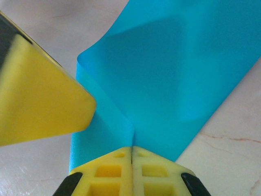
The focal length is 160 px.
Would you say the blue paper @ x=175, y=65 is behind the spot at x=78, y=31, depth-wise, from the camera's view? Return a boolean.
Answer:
False
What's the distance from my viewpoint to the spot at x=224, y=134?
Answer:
That's 81 mm.
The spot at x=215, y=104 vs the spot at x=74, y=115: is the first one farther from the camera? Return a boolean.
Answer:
True
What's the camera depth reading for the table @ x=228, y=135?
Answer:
It's roughly 80 mm from the lens.
